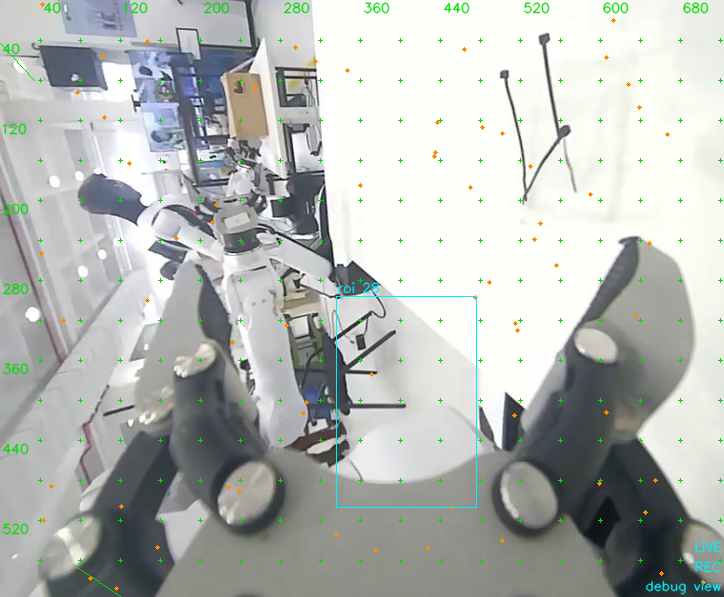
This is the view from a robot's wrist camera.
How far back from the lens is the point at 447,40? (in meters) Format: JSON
{"answer_m": 0.31}

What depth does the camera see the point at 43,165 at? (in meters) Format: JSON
{"answer_m": 5.21}

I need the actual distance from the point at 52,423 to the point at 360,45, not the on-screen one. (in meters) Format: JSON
{"answer_m": 5.82}

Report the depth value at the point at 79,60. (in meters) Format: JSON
{"answer_m": 4.41}

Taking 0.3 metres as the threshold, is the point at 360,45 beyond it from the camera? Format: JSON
{"answer": true}

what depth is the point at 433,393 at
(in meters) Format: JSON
{"answer_m": 2.22}

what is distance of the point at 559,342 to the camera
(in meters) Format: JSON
{"answer_m": 0.27}

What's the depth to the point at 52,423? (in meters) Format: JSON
{"answer_m": 4.81}

